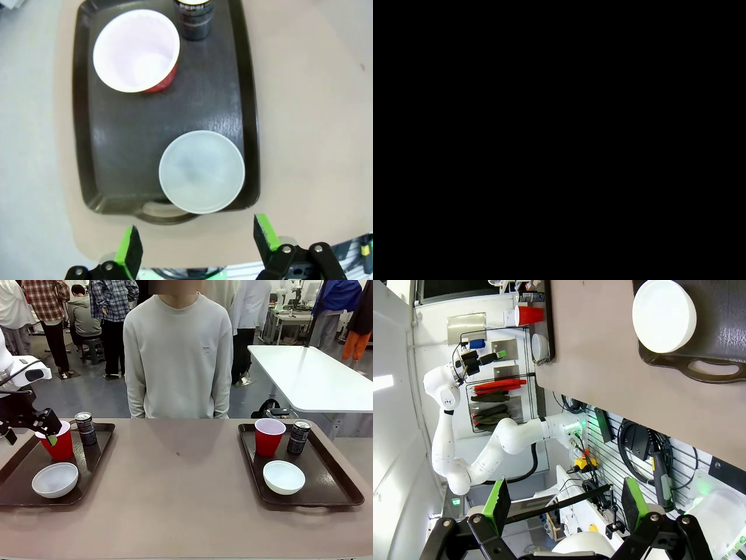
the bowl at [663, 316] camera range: 0.24 m
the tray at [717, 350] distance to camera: 0.22 m
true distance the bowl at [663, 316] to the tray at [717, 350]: 0.09 m
